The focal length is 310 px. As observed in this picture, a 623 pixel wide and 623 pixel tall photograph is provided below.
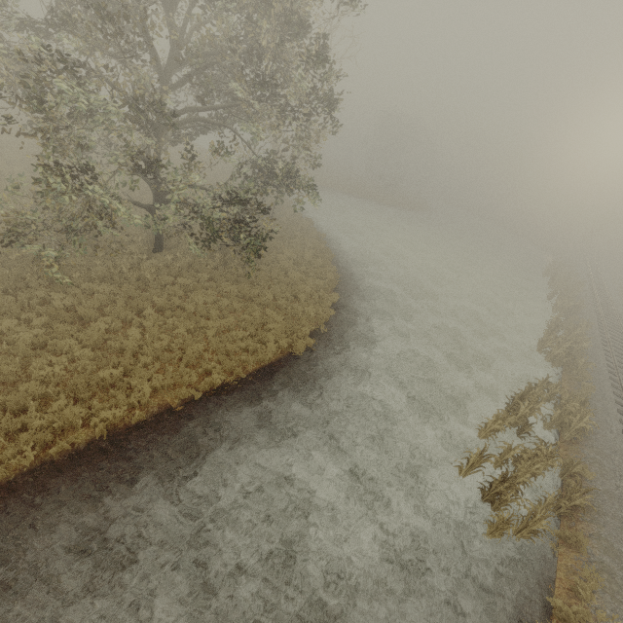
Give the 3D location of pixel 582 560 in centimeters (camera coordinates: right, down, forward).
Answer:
(804, 737, 923)

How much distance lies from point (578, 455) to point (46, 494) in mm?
18309

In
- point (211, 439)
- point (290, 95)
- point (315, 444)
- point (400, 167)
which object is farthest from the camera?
point (400, 167)

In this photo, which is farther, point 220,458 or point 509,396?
point 509,396

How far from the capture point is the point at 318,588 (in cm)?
728

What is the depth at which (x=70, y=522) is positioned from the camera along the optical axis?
689 cm

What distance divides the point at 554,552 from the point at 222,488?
10.2 m

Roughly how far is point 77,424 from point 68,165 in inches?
290

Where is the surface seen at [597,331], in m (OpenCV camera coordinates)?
(23.46, 1.64, 25.58)

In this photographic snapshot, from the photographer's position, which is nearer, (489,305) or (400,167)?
(489,305)

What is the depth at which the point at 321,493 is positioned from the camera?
29.9 feet

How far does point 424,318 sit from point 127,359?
16.9 meters

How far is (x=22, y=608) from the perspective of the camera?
5.73 meters

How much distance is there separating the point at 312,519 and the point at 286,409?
3531 mm

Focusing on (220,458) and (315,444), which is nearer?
(220,458)

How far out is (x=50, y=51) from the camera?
734 centimetres

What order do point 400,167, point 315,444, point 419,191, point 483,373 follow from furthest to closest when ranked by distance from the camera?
point 419,191
point 400,167
point 483,373
point 315,444

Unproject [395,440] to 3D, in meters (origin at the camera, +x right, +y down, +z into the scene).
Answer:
(3.10, 4.76, 11.48)

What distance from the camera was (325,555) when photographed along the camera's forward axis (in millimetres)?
7879

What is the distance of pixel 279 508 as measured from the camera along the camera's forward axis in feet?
27.7

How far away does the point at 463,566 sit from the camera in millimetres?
8578

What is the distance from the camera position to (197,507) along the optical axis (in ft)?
25.8
